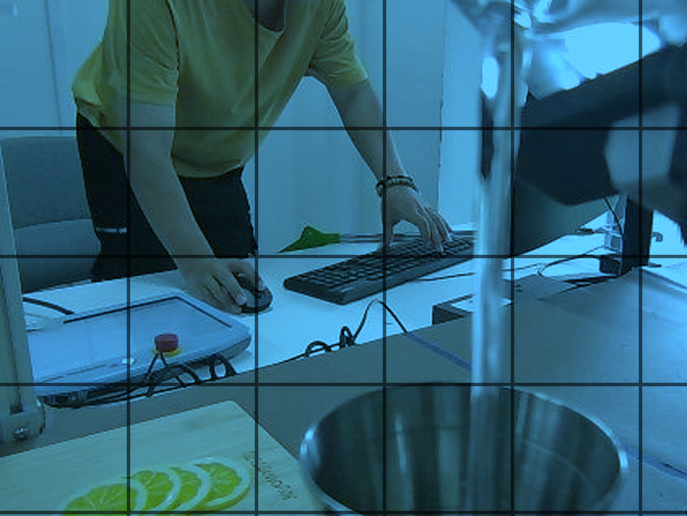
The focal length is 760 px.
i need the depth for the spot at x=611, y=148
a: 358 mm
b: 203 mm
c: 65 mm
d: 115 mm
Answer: d
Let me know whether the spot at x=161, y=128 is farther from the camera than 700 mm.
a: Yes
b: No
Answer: a
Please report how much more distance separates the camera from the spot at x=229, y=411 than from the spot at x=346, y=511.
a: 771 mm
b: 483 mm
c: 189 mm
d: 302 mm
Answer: b
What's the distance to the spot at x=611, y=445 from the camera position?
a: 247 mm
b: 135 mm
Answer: b
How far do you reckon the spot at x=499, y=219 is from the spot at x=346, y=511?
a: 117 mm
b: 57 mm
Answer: b
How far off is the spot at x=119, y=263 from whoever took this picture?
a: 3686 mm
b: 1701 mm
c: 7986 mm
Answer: b
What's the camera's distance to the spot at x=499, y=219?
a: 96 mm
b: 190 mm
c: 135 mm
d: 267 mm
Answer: c
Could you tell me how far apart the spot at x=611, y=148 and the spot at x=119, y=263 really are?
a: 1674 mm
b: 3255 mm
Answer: a
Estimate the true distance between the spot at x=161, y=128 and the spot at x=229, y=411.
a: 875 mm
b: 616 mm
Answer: a
